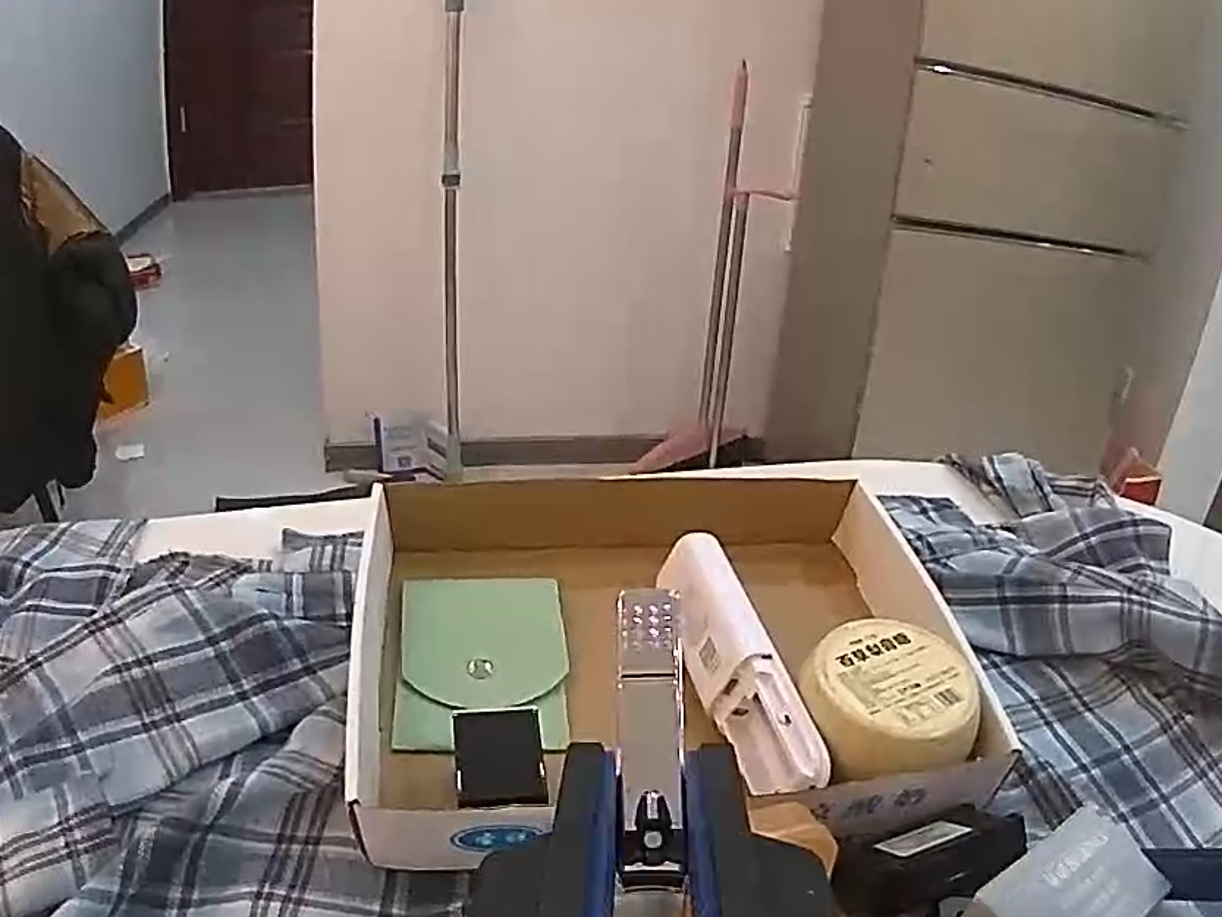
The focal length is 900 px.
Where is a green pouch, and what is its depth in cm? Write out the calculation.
Location: (481, 662)
Edges: (400, 666), (568, 664)
Apparent size = √((568 − 400)² + (666 − 664)²) = 168 px
Actual size ≈ 7.0 cm
Distance = focal length × actual size / apparent size = 900 × 7.0 / 168 = 37.5 cm
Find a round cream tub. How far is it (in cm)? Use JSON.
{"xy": [892, 699], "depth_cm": 31.6}
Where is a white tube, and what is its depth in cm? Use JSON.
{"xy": [738, 662], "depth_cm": 34.3}
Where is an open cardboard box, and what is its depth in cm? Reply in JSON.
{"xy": [621, 515], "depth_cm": 43.5}
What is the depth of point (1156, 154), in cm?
123.2
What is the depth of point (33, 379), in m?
1.153
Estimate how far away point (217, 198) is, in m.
3.768
